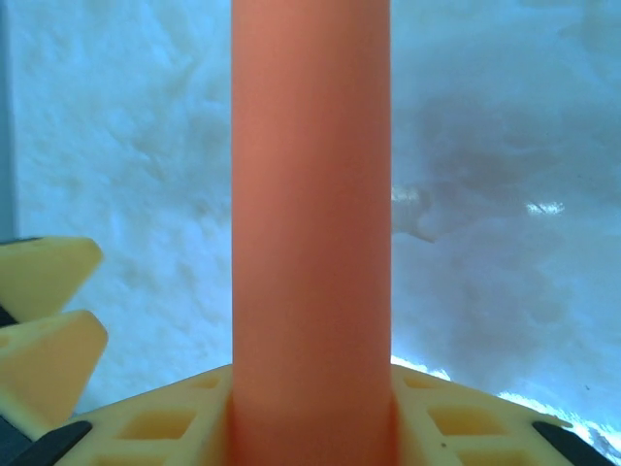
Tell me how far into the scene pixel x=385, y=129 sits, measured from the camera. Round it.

Roughly 0.08 meters from the viewpoint.

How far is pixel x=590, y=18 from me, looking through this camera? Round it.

I'd estimate 0.14 meters.

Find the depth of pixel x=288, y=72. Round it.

Its depth is about 0.07 meters.

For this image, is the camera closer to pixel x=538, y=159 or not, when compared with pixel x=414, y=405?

nope

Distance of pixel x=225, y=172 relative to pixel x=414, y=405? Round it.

roughly 0.21 meters

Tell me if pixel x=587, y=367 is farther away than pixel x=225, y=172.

nope

